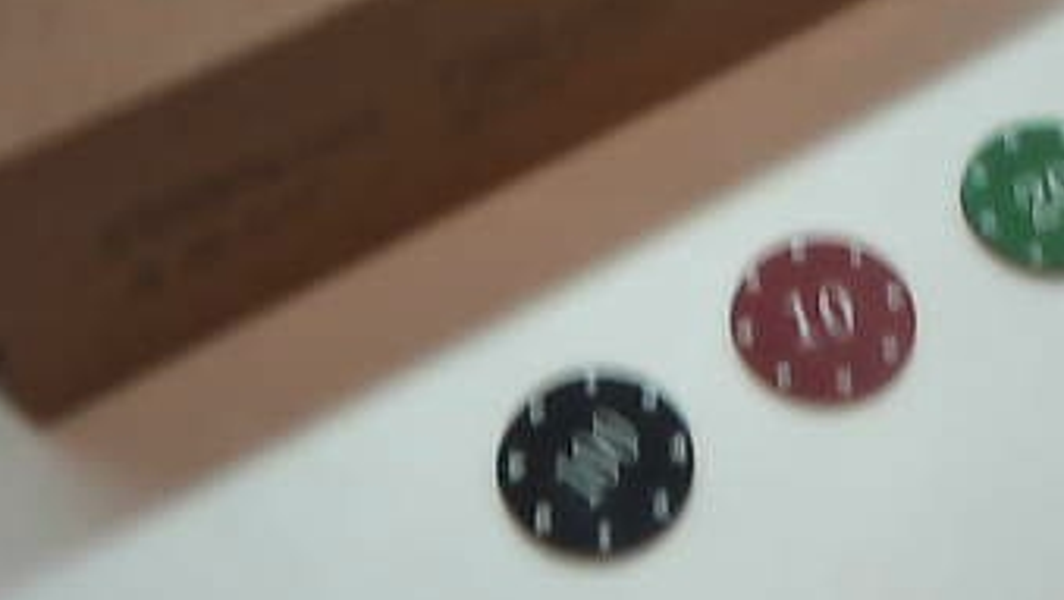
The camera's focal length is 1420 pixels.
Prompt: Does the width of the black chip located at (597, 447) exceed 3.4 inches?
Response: no

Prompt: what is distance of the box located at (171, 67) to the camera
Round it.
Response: about 9 inches

